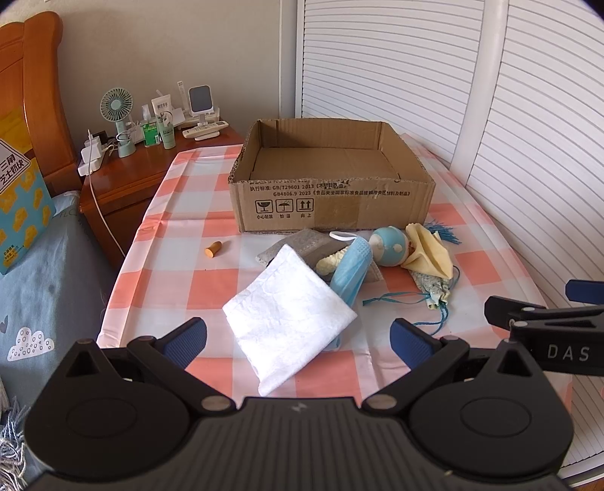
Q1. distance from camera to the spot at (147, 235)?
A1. I'd say 36 centimetres.

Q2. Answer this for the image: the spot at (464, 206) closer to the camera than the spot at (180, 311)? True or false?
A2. False.

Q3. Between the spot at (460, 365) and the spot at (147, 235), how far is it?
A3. Somewhere around 40 centimetres.

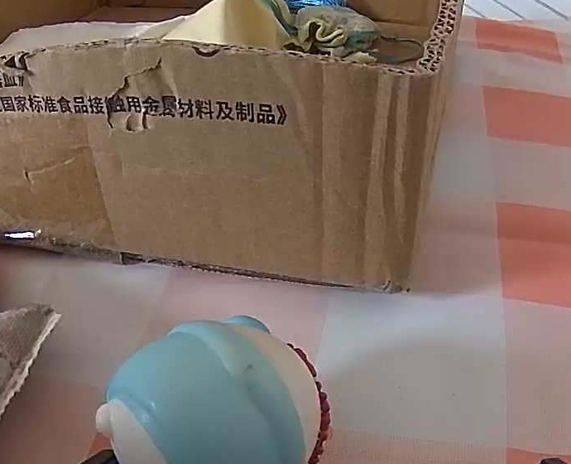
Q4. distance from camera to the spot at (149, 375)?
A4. I'd say 12 centimetres.

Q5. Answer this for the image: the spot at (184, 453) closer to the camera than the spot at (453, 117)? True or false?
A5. True.

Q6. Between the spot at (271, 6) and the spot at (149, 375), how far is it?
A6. Somewhere around 21 centimetres.

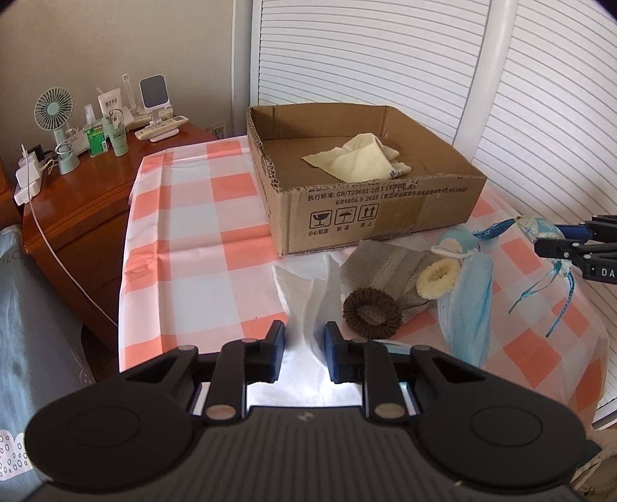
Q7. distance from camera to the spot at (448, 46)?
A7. I'd say 42 centimetres.

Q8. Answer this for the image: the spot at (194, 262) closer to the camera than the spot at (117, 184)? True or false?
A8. True.

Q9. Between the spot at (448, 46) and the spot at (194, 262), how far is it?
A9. Somewhere around 62 centimetres.

